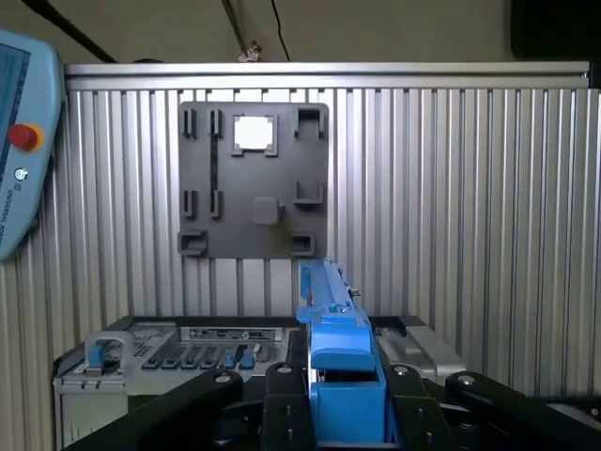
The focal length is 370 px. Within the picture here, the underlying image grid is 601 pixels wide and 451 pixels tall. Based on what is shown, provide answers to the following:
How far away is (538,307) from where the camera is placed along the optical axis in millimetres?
540

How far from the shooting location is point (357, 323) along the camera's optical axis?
129mm

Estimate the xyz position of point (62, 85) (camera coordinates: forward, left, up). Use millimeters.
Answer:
(492, 318, 194)

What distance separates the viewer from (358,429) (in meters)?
0.11

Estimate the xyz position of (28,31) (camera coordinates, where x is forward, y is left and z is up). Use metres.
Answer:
(1.273, 0.939, 0.689)

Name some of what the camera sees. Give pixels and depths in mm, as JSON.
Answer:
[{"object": "disk", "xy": [331, 320], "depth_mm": 131}, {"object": "fixture plate", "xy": [254, 160], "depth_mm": 516}]

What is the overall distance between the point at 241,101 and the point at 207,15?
1.00m

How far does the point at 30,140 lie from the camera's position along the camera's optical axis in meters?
0.47

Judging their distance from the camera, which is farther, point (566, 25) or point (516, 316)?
point (566, 25)

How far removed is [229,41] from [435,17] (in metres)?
0.75

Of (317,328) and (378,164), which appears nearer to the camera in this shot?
(317,328)

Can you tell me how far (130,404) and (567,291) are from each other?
0.59 meters

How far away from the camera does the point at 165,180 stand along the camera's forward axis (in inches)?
20.51

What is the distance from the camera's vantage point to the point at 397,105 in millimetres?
527

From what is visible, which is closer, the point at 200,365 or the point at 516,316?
the point at 200,365

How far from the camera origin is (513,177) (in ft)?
1.74

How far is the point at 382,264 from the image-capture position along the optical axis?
0.53 metres

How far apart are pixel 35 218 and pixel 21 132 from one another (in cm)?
11.3
